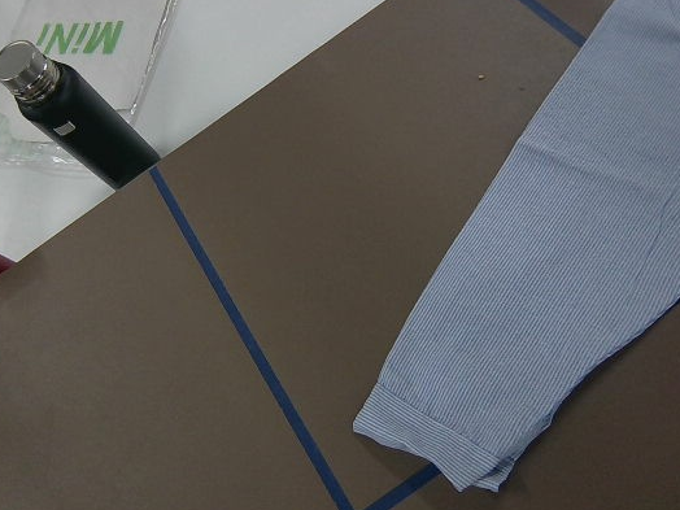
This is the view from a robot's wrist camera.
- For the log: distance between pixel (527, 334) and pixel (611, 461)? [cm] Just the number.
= 10
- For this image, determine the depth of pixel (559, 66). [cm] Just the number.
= 55
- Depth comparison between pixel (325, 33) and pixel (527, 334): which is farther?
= pixel (325, 33)
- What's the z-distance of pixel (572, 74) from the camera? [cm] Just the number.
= 54
